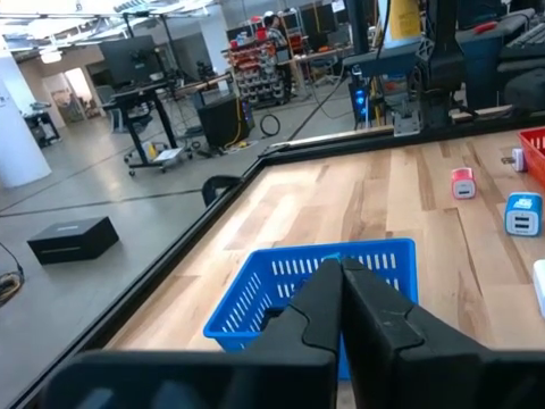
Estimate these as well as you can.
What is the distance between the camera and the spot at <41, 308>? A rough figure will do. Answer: 88in
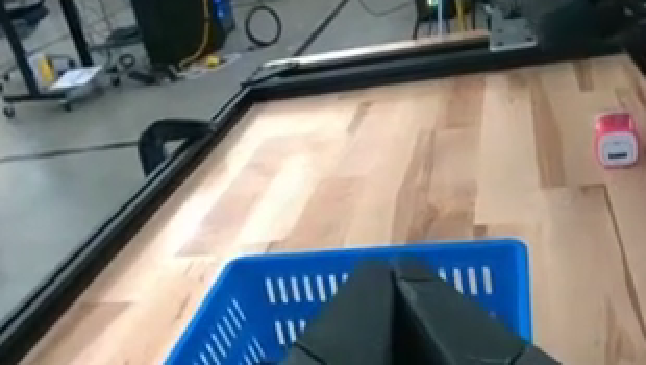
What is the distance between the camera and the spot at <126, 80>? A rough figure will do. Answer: 176in
